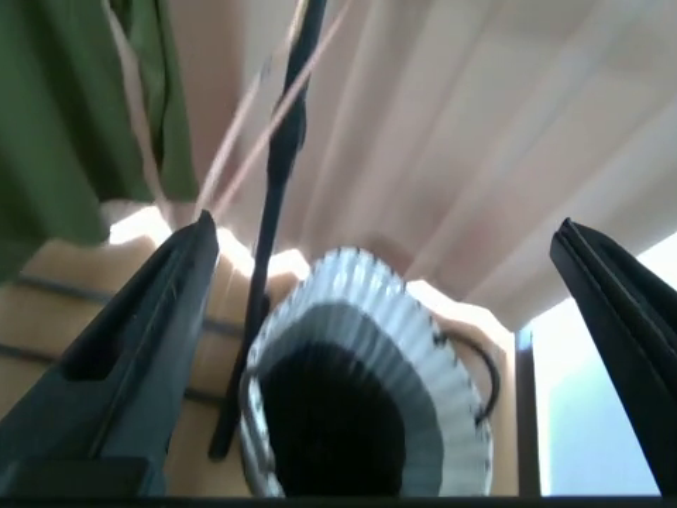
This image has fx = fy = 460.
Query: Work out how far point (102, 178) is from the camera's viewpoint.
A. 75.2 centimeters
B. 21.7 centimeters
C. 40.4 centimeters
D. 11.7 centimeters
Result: A
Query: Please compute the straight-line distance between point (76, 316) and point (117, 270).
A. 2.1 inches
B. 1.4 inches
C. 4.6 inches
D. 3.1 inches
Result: C
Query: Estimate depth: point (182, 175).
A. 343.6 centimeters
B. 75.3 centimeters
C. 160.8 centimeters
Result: B
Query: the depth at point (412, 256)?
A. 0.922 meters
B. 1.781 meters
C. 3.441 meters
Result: A
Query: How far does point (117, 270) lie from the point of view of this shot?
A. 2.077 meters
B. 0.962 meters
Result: B
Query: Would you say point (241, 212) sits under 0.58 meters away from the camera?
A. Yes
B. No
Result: B
